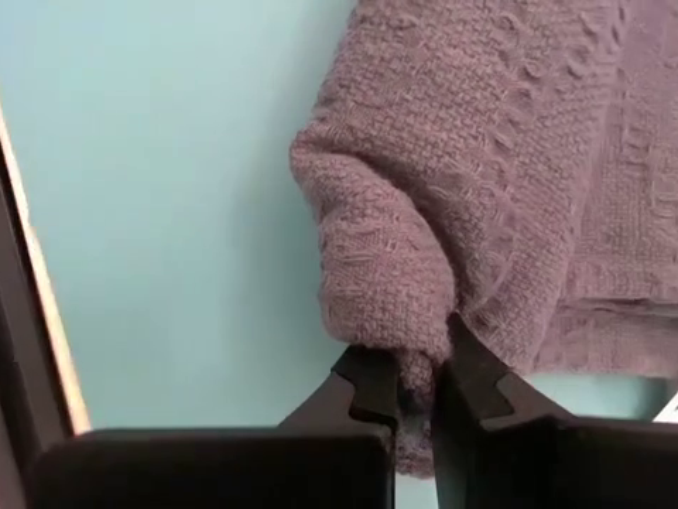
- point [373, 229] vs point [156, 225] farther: point [156, 225]
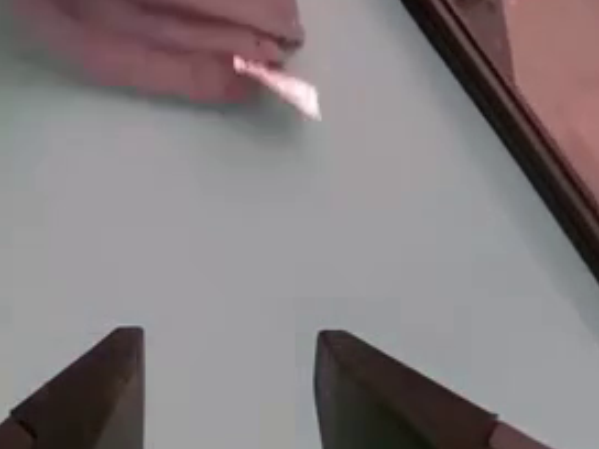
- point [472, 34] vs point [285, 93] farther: point [472, 34]
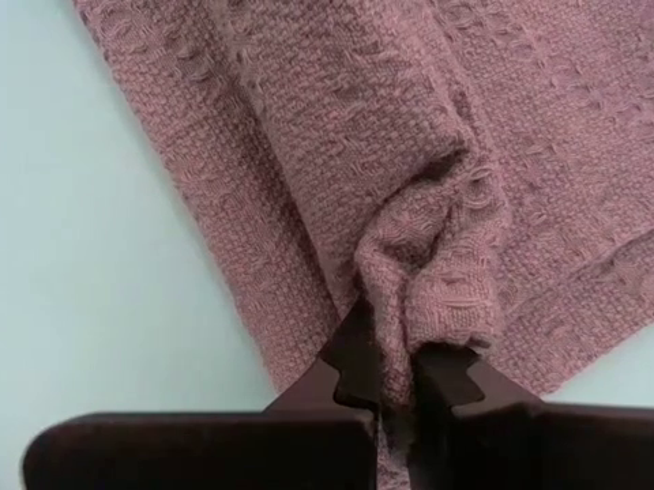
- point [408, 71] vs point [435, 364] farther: point [408, 71]
